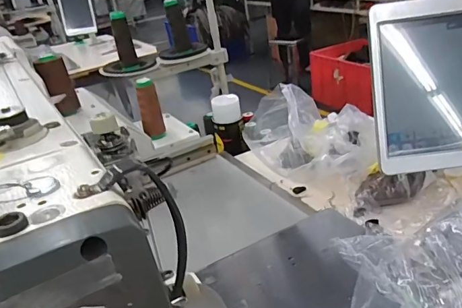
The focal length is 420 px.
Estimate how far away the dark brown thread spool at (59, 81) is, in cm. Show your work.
Edges: (45, 56), (70, 115)
Real size ≈ 12.2 cm
Apparent size = √((70 − 45)² + (115 − 56)²) = 64 px
Depth = focal length × real size / apparent size = 420 × 12.2 / 64 = 80.1 cm
